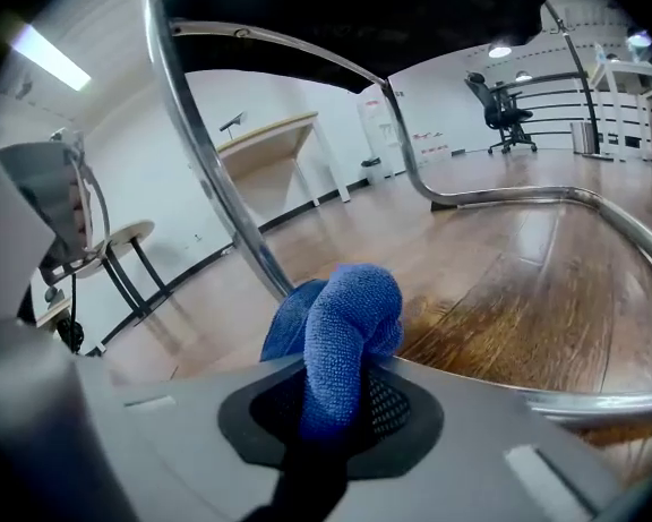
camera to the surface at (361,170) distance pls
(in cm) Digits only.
225.7
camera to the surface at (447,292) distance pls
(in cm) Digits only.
17.7
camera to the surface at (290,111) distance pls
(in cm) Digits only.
179.7
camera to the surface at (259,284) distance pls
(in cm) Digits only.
47.8
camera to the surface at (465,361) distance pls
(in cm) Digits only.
10.4
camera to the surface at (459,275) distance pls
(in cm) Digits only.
19.0
